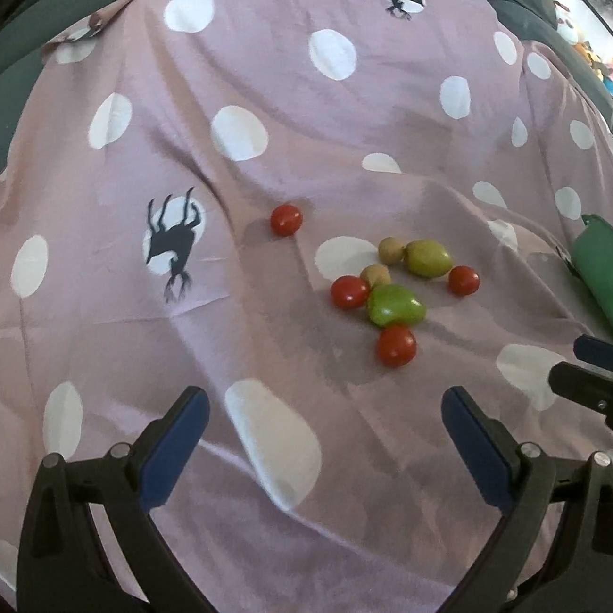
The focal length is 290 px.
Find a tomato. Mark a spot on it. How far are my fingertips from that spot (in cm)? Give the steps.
Where the fingertips would meet: at (328, 384), depth ~ 13.1 cm
Tomato: at (397, 345), depth ~ 18.9 cm
Forward = object depth - fingertip depth = 18.9 - 13.1 = 5.8 cm
Right of the fingertips ~ 4.6 cm
Down from the fingertips ~ -1.0 cm
Total distance = sqrt(forward**2 + right**2 + down**2) = sqrt(5.8**2 + 4.6**2 + (-1.0)**2) = 7.5 cm
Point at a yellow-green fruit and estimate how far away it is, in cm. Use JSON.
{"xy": [428, 258], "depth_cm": 24.2}
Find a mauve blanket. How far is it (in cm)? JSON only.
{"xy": [327, 490], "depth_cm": 12.0}
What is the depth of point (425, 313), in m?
0.211
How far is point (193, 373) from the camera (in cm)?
17.6
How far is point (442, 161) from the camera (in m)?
0.385
